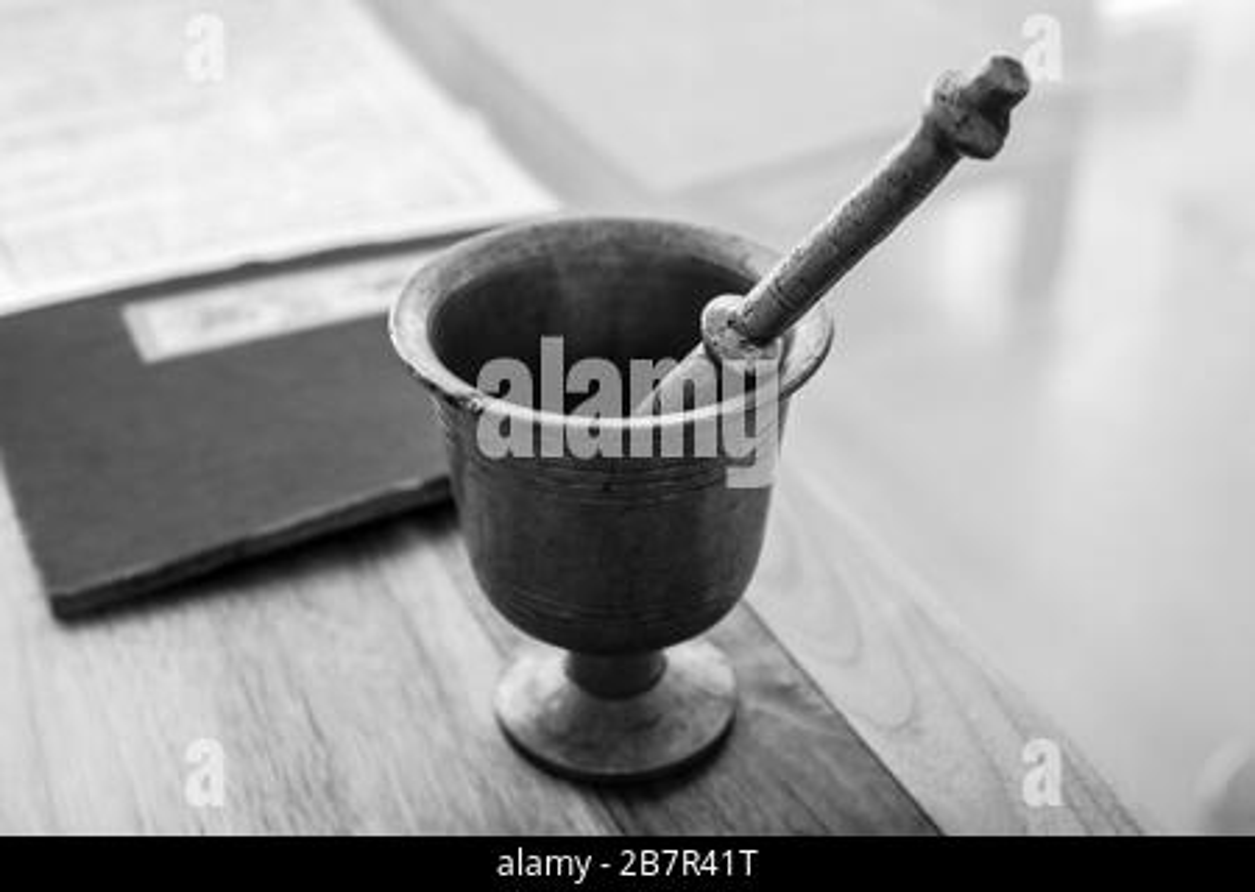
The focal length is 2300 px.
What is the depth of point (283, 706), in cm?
61.6
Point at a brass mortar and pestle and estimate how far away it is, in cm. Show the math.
Pixel: (648, 503)
Edge pixels: (503, 726), (949, 73)
Size in pixels = √((949 - 503)² + (726 - 73)²) = 791 px
Real size ≈ 19.3 cm
Depth = focal length · real size / size in pixels = 2300 · 19.3 / 791 = 56.1 cm
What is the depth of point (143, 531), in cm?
65.7
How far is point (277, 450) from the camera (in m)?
0.690
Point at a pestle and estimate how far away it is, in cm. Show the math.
Pixel: (849, 229)
Edge pixels: (634, 413), (1019, 65)
Size in pixels = √((1019 - 634)² + (413 - 65)²) = 519 px
Real size ≈ 11.5 cm
Depth = focal length · real size / size in pixels = 2300 · 11.5 / 519 = 51.0 cm
